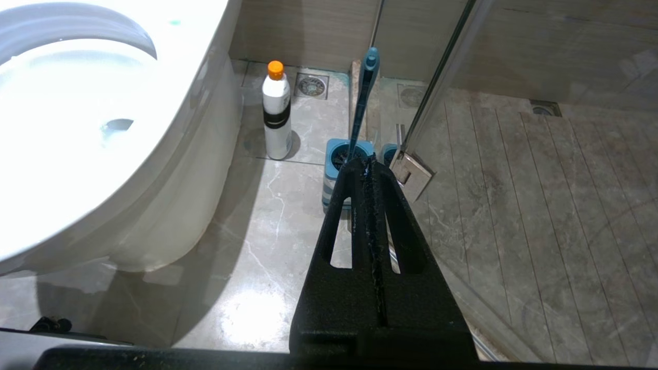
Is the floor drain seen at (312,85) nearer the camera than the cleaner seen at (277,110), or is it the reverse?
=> the cleaner
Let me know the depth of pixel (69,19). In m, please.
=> 0.535 m
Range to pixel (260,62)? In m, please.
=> 1.028 m
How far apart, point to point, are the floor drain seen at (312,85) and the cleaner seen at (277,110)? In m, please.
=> 0.320 m
